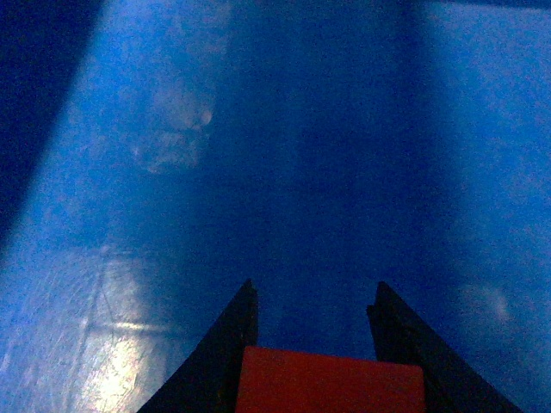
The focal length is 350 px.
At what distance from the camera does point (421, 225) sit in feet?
0.49

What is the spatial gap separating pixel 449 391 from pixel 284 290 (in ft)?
0.26

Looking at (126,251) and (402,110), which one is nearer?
(126,251)

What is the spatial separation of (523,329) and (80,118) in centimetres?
21.3

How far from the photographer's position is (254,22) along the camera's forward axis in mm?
188

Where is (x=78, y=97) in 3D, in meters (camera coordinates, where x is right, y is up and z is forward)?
(-0.100, 0.057, 0.167)

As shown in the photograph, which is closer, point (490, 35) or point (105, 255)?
point (105, 255)

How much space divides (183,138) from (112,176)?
0.04m

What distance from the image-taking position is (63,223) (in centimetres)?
14.5

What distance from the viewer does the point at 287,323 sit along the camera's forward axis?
0.13 meters

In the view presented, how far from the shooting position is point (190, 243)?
14.2 centimetres

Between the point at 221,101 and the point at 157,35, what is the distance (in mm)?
56

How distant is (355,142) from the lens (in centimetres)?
16.2

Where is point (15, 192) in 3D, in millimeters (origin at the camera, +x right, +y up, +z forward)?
(-117, 9, 150)

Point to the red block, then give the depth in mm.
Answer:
[330,380], 63 mm

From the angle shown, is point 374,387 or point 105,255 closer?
point 374,387

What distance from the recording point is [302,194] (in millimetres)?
152

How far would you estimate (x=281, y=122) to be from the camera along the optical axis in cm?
16.4
